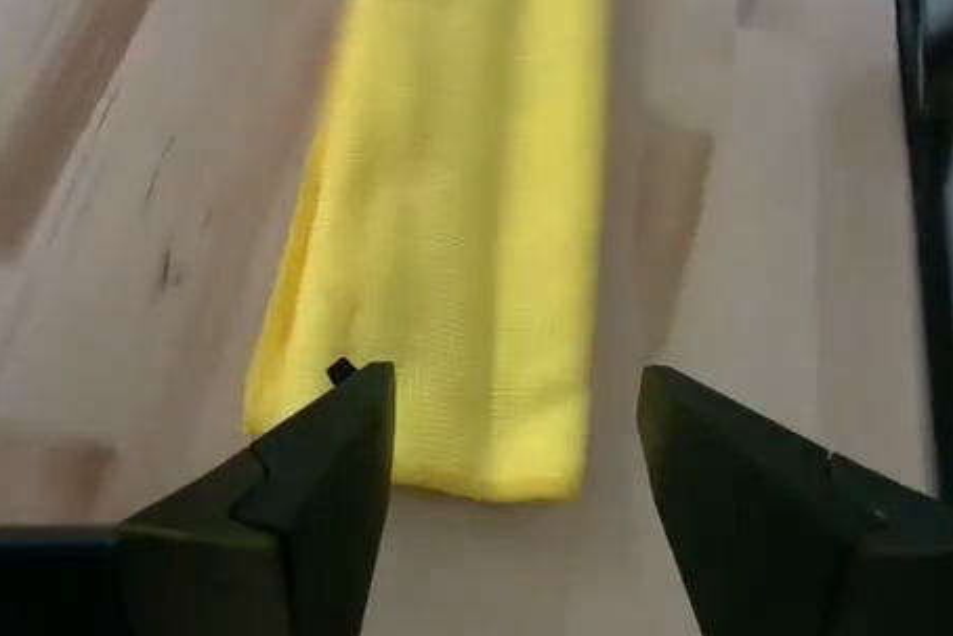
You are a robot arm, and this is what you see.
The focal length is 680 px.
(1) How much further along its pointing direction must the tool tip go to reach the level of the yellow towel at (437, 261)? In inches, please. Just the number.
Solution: 4
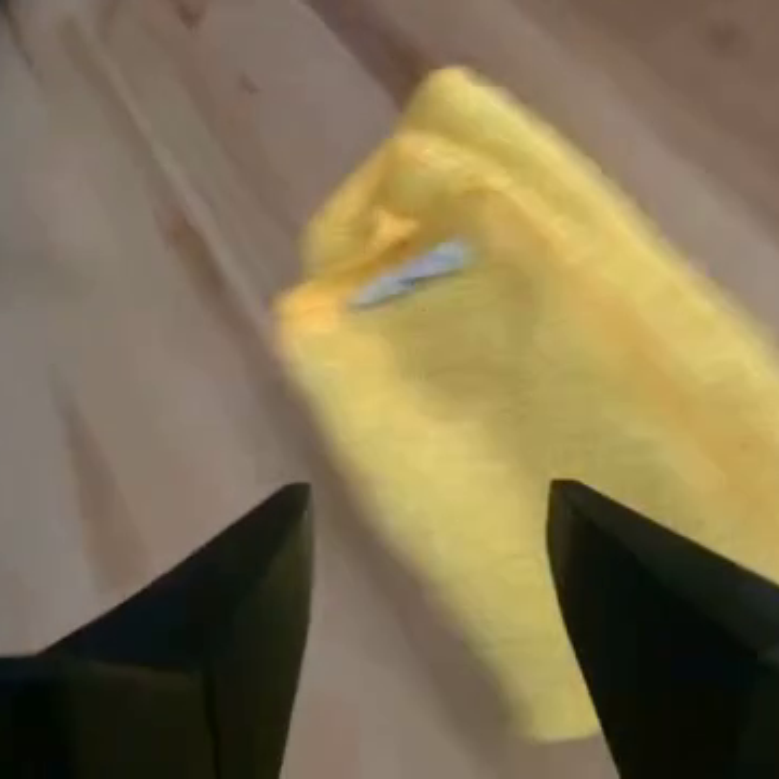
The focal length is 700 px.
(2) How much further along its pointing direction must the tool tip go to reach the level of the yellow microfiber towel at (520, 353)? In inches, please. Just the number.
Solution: 3
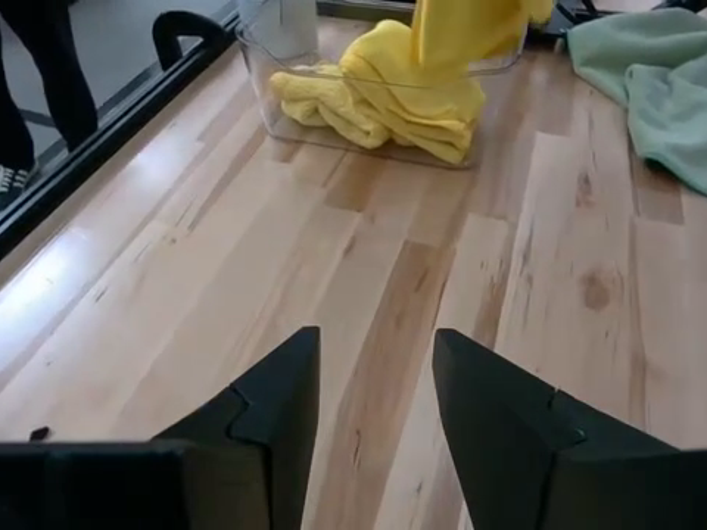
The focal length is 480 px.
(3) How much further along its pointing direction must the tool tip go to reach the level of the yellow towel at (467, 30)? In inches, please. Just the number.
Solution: 14
